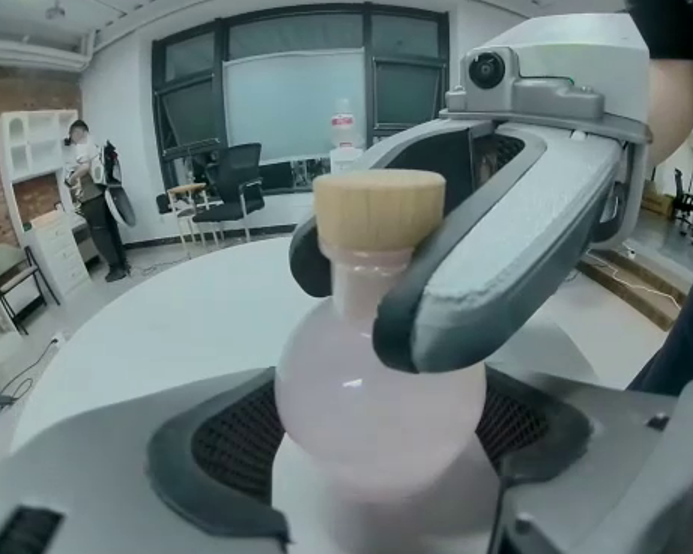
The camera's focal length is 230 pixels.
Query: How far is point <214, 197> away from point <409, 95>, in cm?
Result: 243 cm.
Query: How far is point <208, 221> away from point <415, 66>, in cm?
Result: 266 cm.
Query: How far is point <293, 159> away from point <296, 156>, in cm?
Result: 5 cm.
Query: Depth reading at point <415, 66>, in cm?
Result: 183 cm.
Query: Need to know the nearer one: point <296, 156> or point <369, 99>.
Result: Point <369, 99>.
